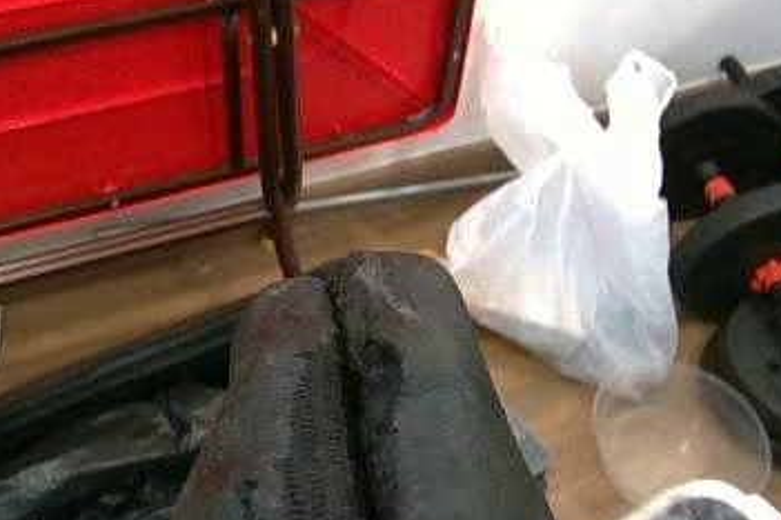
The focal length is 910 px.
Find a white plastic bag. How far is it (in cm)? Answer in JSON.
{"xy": [577, 238], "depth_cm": 97.4}
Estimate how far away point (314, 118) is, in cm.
97.7
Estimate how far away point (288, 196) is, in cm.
92.7
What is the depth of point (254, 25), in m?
0.80
